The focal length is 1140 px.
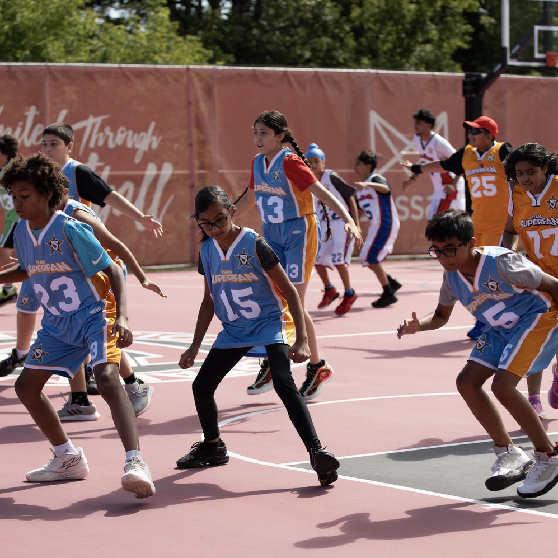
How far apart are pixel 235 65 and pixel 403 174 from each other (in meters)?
14.6

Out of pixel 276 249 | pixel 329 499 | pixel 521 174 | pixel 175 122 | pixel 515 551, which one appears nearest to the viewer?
pixel 515 551

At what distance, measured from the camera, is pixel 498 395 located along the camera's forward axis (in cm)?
544

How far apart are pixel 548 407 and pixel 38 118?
43.3ft

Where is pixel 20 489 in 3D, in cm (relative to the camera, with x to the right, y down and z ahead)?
(-134, 109, 589)

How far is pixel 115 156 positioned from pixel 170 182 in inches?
42.3

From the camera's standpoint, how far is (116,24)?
121ft

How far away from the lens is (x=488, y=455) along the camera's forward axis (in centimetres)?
633

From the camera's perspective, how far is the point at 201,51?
2981cm

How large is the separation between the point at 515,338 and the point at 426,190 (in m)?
16.6

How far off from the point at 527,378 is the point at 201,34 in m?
27.2

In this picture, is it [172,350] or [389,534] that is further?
[172,350]

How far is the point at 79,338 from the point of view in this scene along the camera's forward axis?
19.5 ft

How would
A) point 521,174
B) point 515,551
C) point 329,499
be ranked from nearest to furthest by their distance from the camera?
point 515,551
point 329,499
point 521,174

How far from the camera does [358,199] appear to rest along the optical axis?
1572cm

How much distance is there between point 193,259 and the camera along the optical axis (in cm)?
2057

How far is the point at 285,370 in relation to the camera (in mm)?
5973

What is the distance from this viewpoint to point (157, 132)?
1998cm

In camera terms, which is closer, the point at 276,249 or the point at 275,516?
the point at 275,516

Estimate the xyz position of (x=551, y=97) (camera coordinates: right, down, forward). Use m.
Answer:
(5.47, -3.65, 22.87)

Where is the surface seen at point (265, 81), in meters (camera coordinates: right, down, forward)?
(-0.24, -3.56, 20.65)

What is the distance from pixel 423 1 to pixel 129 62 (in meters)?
9.03
